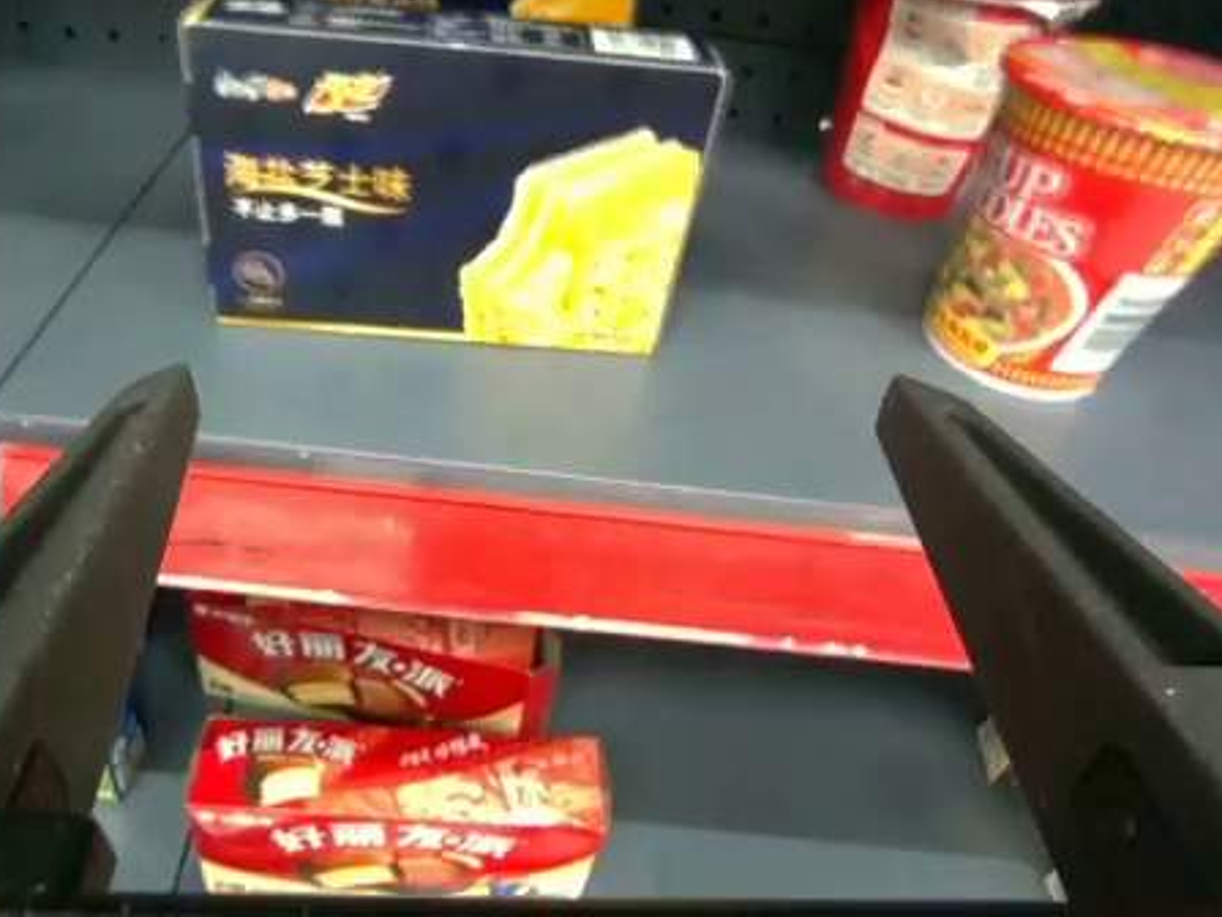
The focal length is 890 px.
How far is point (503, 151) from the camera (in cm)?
27.0
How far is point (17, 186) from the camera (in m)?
0.38
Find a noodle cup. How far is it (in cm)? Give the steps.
Location: (1073, 208)
Edge pixels: (1076, 397), (1186, 54)
Size in pixels = √((1186 - 1076)² + (397 - 54)²) = 360 px
Real size ≈ 12.2 cm
Distance = focal length × real size / size in pixels = 890 × 12.2 / 360 = 30.2 cm
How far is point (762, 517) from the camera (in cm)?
27.5
